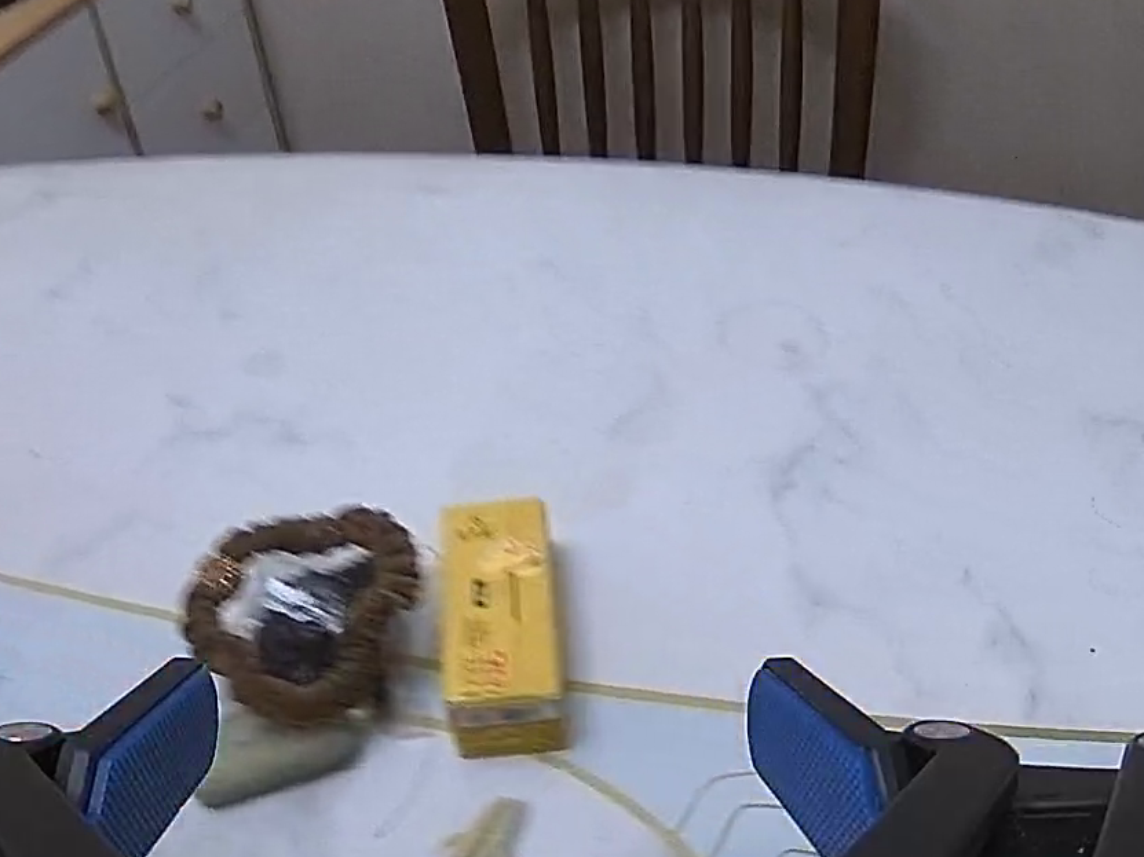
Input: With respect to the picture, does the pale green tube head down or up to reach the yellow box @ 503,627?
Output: Up
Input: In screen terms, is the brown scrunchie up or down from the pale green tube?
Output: Up
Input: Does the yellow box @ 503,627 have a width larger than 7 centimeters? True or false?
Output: False
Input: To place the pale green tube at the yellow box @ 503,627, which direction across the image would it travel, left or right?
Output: Right
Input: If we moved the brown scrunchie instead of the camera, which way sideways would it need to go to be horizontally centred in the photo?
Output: Right
